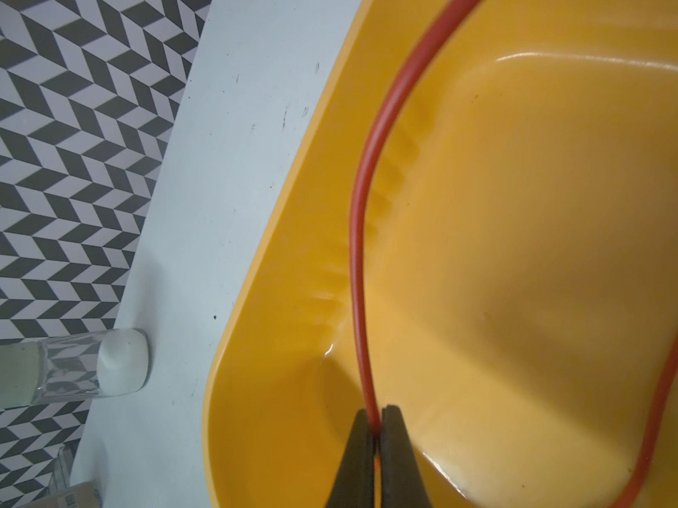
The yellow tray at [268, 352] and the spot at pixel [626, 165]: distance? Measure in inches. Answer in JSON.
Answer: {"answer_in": 7.1}
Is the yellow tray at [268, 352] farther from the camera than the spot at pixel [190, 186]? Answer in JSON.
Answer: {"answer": false}
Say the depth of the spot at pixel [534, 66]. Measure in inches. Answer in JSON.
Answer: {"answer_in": 5.0}
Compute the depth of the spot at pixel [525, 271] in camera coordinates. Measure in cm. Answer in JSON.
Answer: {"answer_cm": 12.1}
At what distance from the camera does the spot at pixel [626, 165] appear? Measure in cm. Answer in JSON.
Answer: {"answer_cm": 10.3}
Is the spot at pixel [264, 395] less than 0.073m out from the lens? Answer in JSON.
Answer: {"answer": false}
